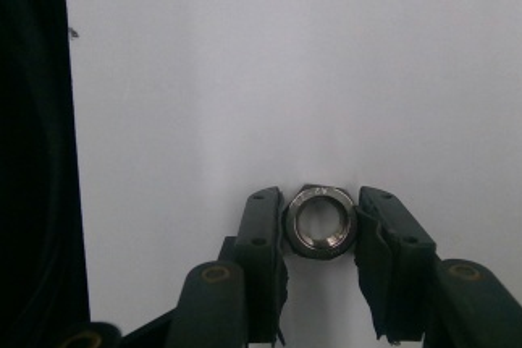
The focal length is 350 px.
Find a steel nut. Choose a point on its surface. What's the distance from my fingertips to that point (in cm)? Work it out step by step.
Where the fingertips would meet: at (318, 214), depth: about 11.2 cm
Steel nut: at (312, 246), depth: about 8.8 cm
Forward = object depth - fingertip depth = 8.8 - 11.2 = -2.4 cm
Right of the fingertips: about -0.3 cm
Down from the fingertips: about 0.7 cm
Straight-line distance = sqrt(forward^2 + right^2 + down^2) = sqrt((-2.4)^2 + (-0.3)^2 + 0.7^2) = 2.5 cm
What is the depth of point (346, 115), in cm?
10.9
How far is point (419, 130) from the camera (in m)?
0.109
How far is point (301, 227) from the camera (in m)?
0.093
